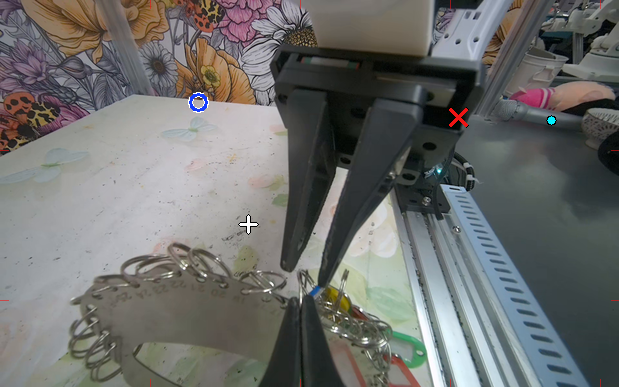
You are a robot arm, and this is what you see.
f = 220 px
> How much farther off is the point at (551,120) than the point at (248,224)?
roughly 21.7 centimeters
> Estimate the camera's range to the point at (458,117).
roughly 10.1 centimeters
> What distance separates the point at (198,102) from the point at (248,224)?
roughly 46.9 centimeters
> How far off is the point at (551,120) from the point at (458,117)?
roughly 67.3 centimeters
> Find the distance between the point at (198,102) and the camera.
roughly 61.3 centimeters
